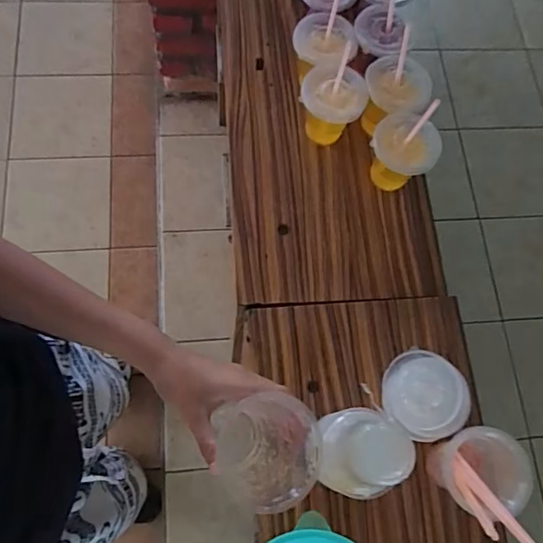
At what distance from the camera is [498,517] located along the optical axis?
494 mm

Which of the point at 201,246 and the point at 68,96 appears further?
the point at 68,96

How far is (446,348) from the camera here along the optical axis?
684 millimetres

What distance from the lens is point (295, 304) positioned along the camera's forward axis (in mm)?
679

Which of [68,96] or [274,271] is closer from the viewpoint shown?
[274,271]

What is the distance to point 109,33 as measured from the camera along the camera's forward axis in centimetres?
154.6

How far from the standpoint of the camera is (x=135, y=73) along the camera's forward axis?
1.510m

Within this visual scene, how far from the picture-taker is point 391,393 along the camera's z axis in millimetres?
611

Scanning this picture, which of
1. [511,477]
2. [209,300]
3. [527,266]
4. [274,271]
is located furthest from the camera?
[527,266]

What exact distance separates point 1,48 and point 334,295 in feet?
4.554

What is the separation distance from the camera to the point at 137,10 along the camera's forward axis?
1.585m

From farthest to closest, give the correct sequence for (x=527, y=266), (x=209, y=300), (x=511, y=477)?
1. (x=527, y=266)
2. (x=209, y=300)
3. (x=511, y=477)

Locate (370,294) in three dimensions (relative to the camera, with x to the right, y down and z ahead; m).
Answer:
(0.138, 0.032, 0.698)

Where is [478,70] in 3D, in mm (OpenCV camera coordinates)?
(660, -642, 1591)

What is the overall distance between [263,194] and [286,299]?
164 mm

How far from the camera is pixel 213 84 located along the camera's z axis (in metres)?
1.373

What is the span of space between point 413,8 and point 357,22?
3.388ft

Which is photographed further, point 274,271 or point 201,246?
point 201,246

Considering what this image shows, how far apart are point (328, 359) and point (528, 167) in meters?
1.161

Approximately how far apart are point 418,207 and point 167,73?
84.5 centimetres

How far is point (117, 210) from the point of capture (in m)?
1.406

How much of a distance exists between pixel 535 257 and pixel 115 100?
4.223 ft

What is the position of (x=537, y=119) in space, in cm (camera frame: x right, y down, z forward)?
(82.8, -47.4, 154.9)
